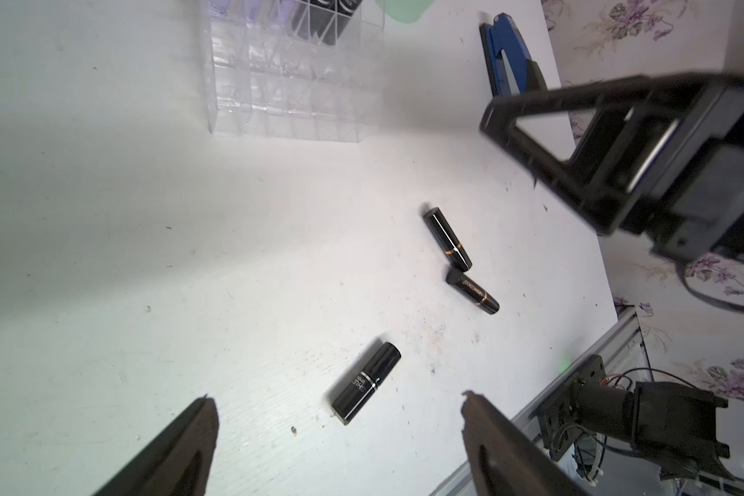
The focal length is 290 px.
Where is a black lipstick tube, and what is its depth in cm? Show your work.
Location: (360, 390)
Edges: (338, 415), (396, 348)
Size in pixels = √((396 - 338)² + (415 - 348)²) = 89 px
True size ≈ 7.6 cm
Distance = focal length · true size / size in pixels = 290 · 7.6 / 89 = 24.8 cm
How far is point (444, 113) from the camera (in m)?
0.384
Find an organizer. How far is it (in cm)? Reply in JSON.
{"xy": [310, 99], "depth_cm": 28.3}
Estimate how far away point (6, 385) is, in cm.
16.4
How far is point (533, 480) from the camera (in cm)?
6.3
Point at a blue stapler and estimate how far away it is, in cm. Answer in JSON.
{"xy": [516, 77], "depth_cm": 42.4}
